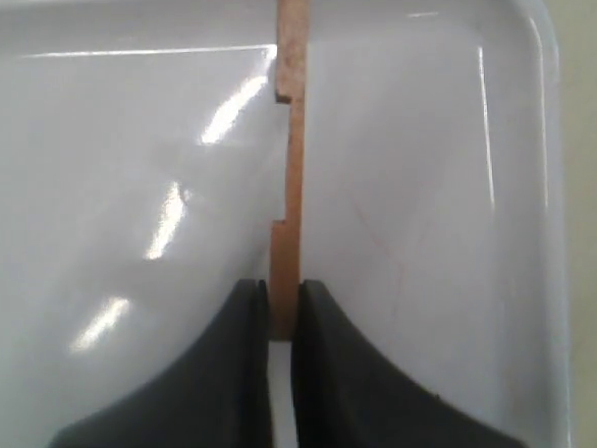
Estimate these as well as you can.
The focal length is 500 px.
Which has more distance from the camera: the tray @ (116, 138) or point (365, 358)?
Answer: tray @ (116, 138)
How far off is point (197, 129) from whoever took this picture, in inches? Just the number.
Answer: 5.8
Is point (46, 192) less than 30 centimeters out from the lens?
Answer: Yep
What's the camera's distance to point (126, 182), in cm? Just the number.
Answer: 14.8
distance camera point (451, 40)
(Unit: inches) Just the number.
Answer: 5.9
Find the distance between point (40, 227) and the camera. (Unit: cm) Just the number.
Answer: 14.8
